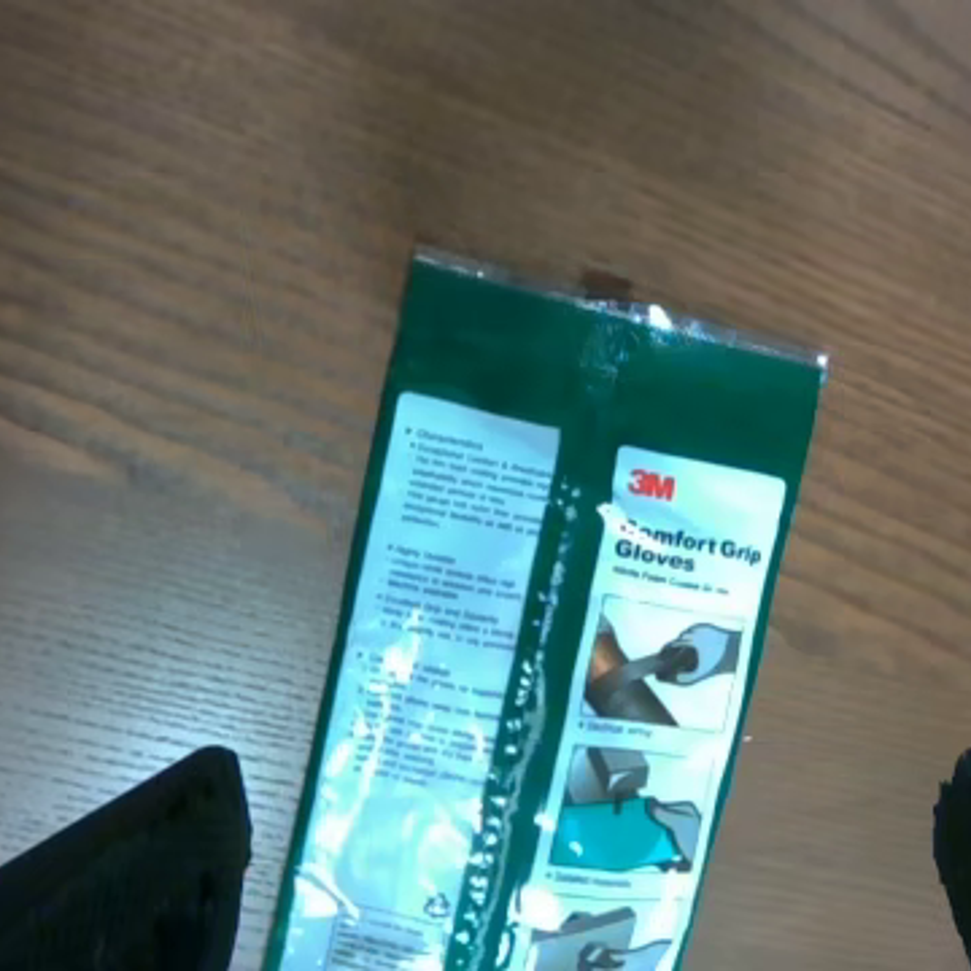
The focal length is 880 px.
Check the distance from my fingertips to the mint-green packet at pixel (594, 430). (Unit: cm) 19 centimeters
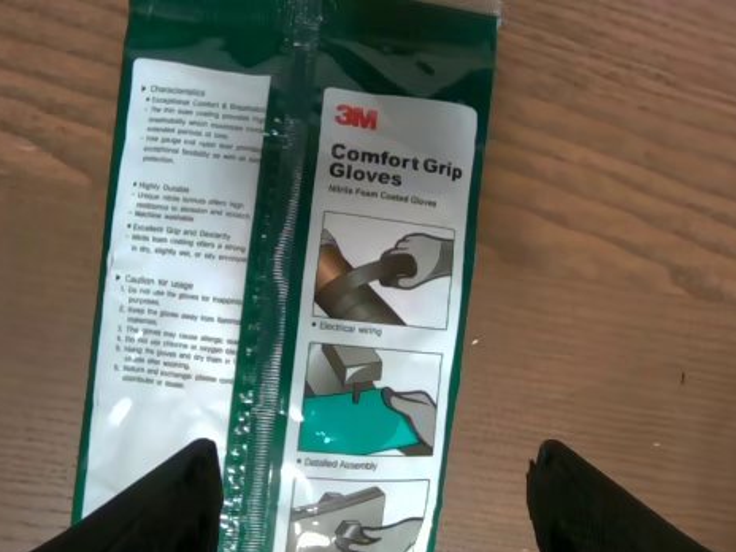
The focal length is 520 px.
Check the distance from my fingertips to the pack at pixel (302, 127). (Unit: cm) 13 centimeters
